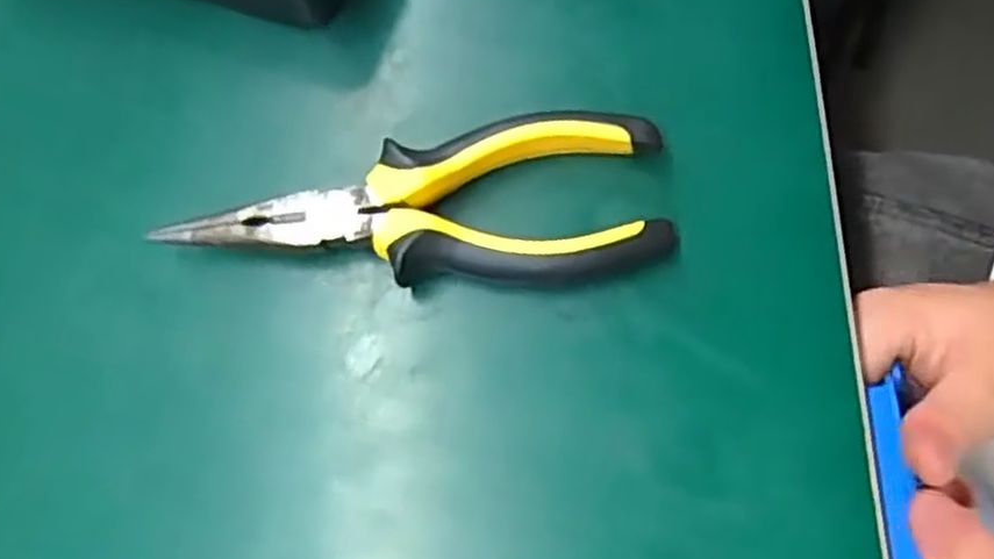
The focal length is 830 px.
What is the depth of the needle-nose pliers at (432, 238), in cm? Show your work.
Opposite edges: (148, 235), (676, 245)
Real size parallel to the image plane ≈ 16.5 cm
Size in the image = sqrt((676 - 148)^2 + (245 - 235)^2) = 528 px
Distance from the camera = focal length * real size / size in the image = 830 * 16.5 / 528 = 25.9 cm
